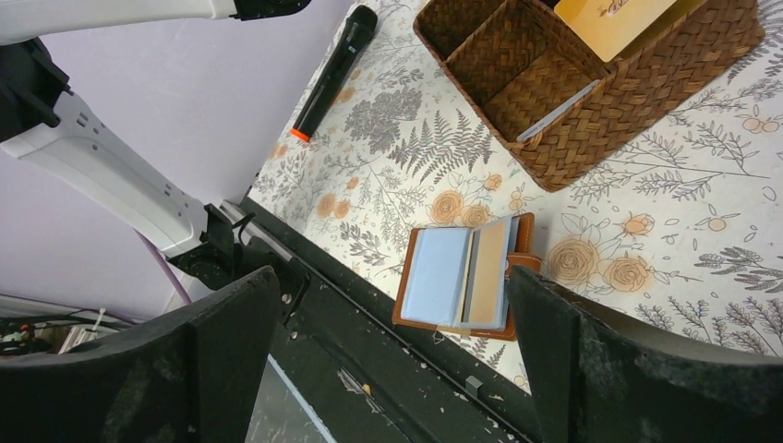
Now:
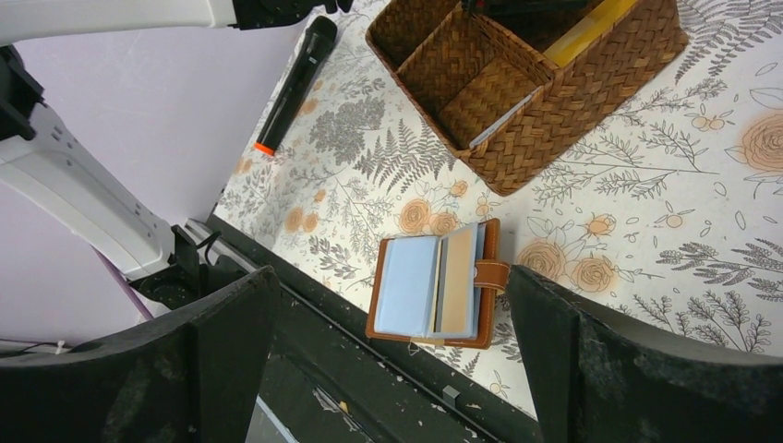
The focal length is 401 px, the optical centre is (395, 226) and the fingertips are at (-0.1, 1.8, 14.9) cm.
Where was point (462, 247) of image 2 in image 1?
[494, 240]
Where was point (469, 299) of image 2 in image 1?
[499, 291]
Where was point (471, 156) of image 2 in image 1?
[523, 148]
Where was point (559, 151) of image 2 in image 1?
[613, 148]
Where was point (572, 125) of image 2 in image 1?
[631, 120]
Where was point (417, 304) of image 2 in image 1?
[445, 293]
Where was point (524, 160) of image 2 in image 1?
[577, 155]
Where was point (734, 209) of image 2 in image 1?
out of view
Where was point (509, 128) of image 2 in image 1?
[565, 121]
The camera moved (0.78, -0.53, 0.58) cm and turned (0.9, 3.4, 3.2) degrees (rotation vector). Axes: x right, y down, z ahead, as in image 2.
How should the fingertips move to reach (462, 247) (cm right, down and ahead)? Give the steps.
Match in image 1: (494, 240)
Lens distortion: small
Corrected for the turn = (494, 240) rotated by (-0.9, -3.4, -3.2) degrees = (470, 241)
Shift in x = 470 - 462 = 8 px, too small to triangulate
Estimated depth ≈ 34.0 cm
Right of the camera = (x - centre x) × depth / focal length = (462 - 395) × 34.0 / 401 = 5.7 cm
Down from the camera = (y - centre y) × depth / focal length = (247 - 226) × 34.0 / 401 = 1.8 cm
Offset = (right, down, depth) - fingertips = (5.7, 1.8, 34.0) - (-0.1, 1.8, 14.9) = (5.8, 0.0, 19.1) cm
Between the fingers? no
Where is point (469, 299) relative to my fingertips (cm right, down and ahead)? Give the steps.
Match in image 1: (499, 291)
Lens distortion: small
Corrected for the turn = (499, 291) rotated by (-0.9, -3.4, -3.2) degrees = (478, 291)
Shift in x = 478 - 469 = 9 px, too small to triangulate
Estimated depth ≈ 31.2 cm
Right of the camera = (x - centre x) × depth / focal length = (469 - 395) × 31.2 / 401 = 5.8 cm
Down from the camera = (y - centre y) × depth / focal length = (299 - 226) × 31.2 / 401 = 5.7 cm
Offset = (right, down, depth) - fingertips = (5.8, 5.7, 31.2) - (-0.1, 1.8, 14.9) = (5.9, 3.9, 16.3) cm
Between the fingers? no
